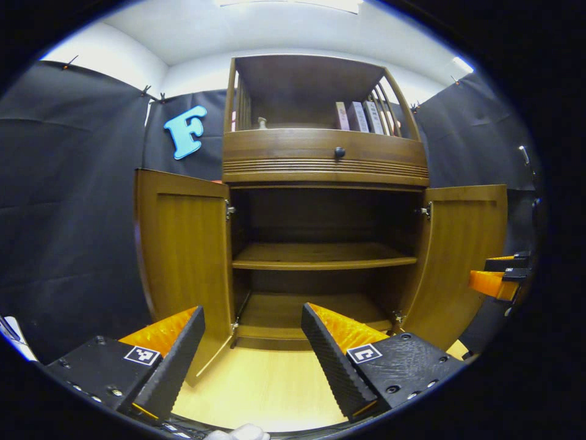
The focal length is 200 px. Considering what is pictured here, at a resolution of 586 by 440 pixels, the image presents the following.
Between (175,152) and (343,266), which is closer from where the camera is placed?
(343,266)

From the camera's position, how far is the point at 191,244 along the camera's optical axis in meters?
0.287

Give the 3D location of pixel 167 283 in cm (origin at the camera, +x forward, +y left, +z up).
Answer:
(21.5, 16.9, -10.1)

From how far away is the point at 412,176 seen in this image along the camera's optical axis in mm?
429

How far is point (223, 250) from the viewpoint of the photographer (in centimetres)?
41.0

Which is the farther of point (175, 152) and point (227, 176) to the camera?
point (175, 152)

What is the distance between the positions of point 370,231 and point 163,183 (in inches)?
30.79

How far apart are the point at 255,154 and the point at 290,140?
0.092 meters

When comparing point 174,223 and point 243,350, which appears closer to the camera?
point 174,223

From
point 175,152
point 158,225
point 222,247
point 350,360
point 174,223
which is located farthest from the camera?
point 175,152

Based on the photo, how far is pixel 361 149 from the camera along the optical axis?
1.405 feet

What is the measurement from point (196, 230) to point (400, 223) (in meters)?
0.593

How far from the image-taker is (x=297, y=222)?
77.6 cm

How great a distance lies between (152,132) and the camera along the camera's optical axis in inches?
30.55

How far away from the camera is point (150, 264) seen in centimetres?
18.3

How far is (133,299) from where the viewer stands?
2.068ft

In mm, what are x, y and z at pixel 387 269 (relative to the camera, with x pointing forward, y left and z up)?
(651, -360, -201)

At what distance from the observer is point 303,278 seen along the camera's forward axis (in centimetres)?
78.4

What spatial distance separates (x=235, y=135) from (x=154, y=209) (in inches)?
12.31

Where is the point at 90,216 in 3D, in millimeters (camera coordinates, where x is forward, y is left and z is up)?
(459, 797, 22)

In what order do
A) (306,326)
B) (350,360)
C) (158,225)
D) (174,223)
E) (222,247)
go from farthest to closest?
(222,247)
(174,223)
(158,225)
(306,326)
(350,360)

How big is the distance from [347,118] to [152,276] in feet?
2.730

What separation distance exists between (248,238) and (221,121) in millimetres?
705
